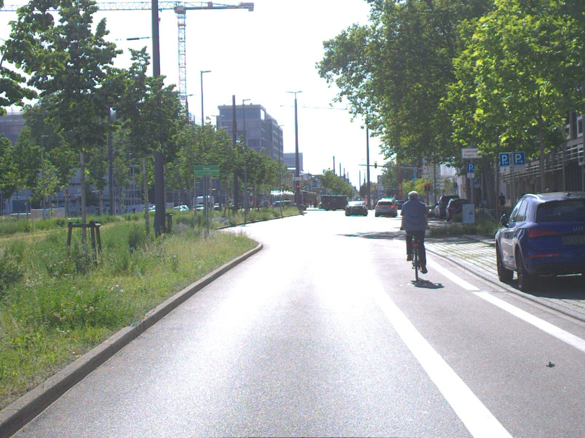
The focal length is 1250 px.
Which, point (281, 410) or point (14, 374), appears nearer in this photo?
point (281, 410)

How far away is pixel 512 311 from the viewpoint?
18.8 meters

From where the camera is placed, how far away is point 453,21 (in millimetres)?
67310

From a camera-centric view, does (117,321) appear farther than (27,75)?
No

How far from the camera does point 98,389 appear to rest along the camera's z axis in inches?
421

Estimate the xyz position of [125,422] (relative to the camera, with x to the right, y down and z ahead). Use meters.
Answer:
(-1.21, 1.47, 9.10)

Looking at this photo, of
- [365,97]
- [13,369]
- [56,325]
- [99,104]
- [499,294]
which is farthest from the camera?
[365,97]

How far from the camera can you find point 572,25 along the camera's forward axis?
26.5 metres

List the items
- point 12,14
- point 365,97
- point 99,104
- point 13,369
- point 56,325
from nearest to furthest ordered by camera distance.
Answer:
point 13,369 < point 56,325 < point 12,14 < point 99,104 < point 365,97

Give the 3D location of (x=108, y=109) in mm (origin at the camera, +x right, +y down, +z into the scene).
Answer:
(-3734, -2215, 25412)

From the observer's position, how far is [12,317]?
1462cm

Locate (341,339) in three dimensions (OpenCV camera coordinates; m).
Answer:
(0.58, 1.41, 14.70)

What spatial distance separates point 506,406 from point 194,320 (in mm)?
7807

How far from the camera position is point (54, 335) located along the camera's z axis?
13.0m

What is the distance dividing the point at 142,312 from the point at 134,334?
2.98 meters

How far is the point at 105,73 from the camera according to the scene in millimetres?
26212

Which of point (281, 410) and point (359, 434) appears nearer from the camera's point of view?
point (359, 434)

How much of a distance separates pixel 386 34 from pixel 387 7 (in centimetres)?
156

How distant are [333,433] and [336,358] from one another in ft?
13.8

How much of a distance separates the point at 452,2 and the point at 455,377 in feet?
206

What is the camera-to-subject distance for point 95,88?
2534cm

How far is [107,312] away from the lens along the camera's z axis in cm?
1461

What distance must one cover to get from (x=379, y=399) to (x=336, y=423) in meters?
1.26
